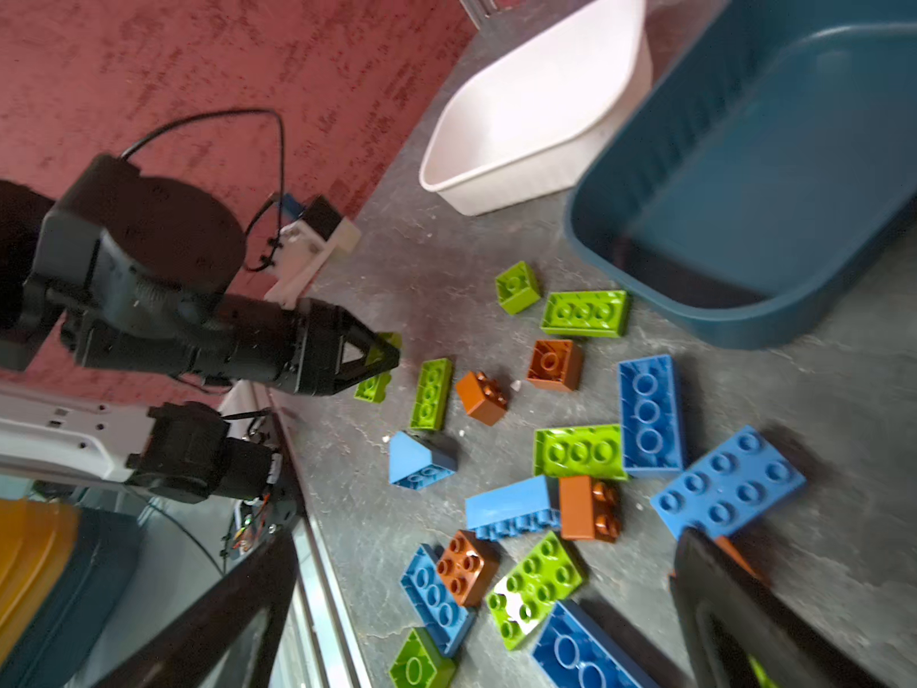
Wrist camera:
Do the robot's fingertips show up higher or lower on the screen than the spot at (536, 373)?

lower

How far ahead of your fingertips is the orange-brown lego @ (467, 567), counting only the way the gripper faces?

4 inches

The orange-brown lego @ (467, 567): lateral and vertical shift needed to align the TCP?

left: 0 inches and down: 6 inches

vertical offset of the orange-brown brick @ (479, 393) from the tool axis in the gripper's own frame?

down: 3 inches

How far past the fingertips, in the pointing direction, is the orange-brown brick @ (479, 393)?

7 inches

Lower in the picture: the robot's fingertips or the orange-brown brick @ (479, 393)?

the robot's fingertips

